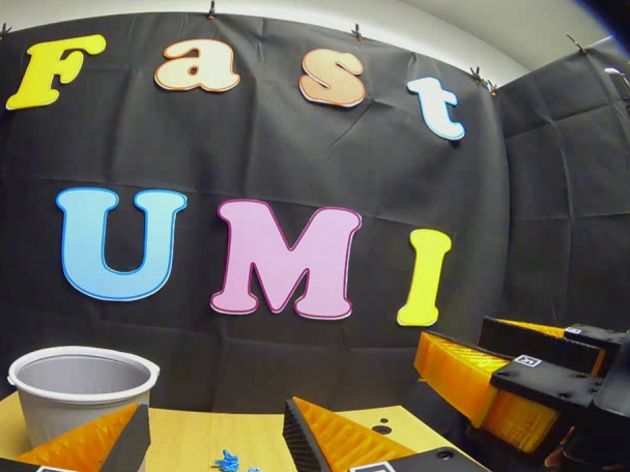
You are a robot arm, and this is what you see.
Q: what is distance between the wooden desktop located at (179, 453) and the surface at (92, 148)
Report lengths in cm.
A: Straight line: 90.4 cm.
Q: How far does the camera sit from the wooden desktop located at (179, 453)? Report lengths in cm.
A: About 48.8 cm from the camera.
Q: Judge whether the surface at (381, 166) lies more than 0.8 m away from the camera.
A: Yep
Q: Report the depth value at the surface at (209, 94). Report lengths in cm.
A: About 86.8 cm from the camera.
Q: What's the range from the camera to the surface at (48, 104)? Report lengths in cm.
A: About 69.6 cm from the camera.
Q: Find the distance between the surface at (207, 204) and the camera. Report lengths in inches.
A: I'd estimate 32.3 in.
